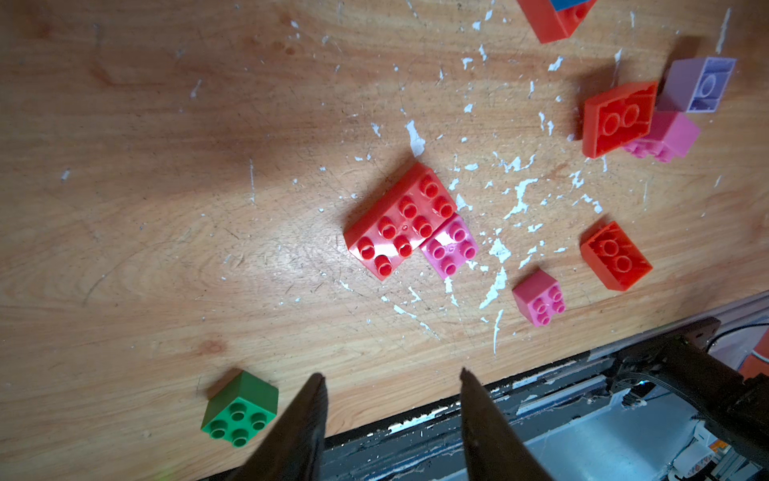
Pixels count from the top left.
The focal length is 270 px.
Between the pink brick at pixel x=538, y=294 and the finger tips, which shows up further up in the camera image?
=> The pink brick at pixel x=538, y=294.
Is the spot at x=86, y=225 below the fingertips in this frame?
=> No.
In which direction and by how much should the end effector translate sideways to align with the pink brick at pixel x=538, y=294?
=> 12.1 centimeters right.
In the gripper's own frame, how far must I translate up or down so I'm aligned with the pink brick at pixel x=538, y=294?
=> 5.3 centimeters down.
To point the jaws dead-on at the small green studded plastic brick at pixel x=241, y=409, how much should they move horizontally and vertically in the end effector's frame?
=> 9.1 centimeters left, 7.9 centimeters down.
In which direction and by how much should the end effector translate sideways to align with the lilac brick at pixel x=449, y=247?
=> 3.9 centimeters right.
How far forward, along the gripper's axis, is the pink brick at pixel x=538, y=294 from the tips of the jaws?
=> Approximately 11.1 centimeters.
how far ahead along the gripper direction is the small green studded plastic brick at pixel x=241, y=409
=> Approximately 4.0 centimeters.
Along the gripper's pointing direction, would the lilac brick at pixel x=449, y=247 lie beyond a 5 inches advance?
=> No.
